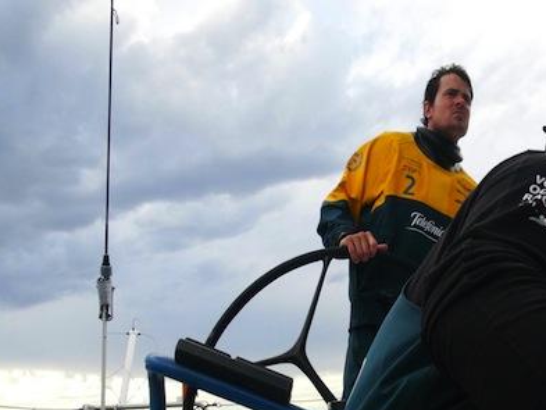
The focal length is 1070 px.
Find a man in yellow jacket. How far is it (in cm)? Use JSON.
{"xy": [399, 206], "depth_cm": 319.2}
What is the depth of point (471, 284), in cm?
143.3
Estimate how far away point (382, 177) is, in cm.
326.0
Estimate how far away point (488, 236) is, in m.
1.50
